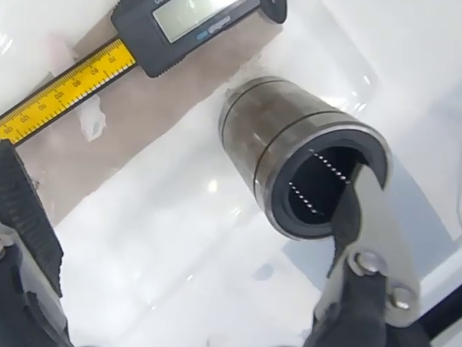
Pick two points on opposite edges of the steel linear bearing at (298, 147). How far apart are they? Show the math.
Actual size ≈ 4.4 cm
Endpoints: (252, 193), (337, 109)
Apparent size = √((337 − 252)² + (193 − 109)²) = 120 px
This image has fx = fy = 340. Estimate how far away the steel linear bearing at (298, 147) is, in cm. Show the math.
Distance = focal length × actual size ÷ apparent size = 340 × 4.4 ÷ 120 = 12.5 cm
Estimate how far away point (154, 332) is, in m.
0.242
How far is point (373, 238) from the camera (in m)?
0.095
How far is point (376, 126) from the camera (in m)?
0.201
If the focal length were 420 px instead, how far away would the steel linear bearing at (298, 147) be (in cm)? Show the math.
Distance = focal length × actual size ÷ apparent size = 420 × 4.4 ÷ 120 = 15.4 cm
